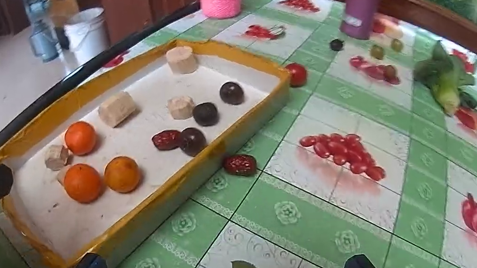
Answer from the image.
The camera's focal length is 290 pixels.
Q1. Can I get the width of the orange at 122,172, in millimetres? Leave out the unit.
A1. 32

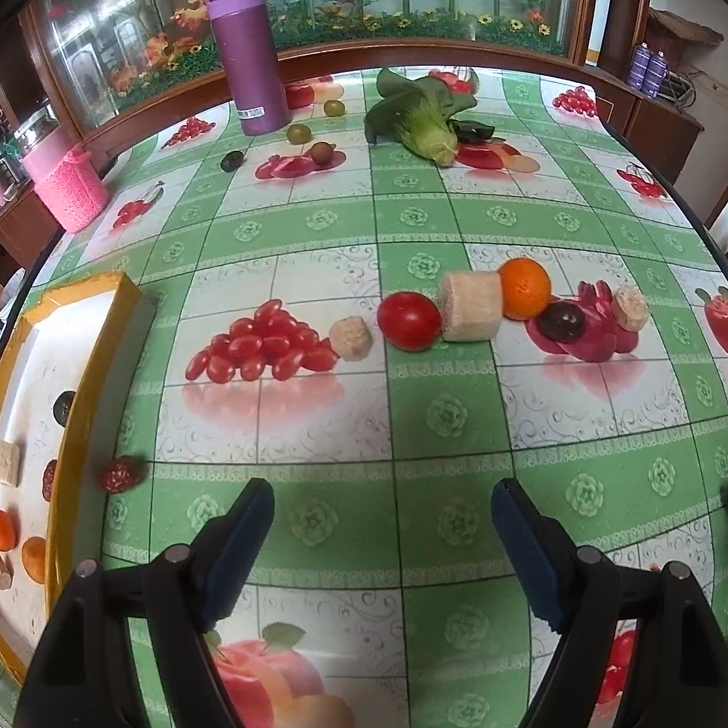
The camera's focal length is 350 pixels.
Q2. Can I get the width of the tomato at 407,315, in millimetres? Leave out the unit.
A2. 31

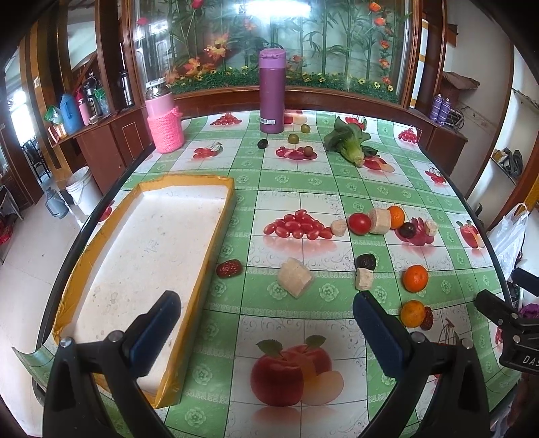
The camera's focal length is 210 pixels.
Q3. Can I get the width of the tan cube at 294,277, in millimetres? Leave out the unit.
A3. 35

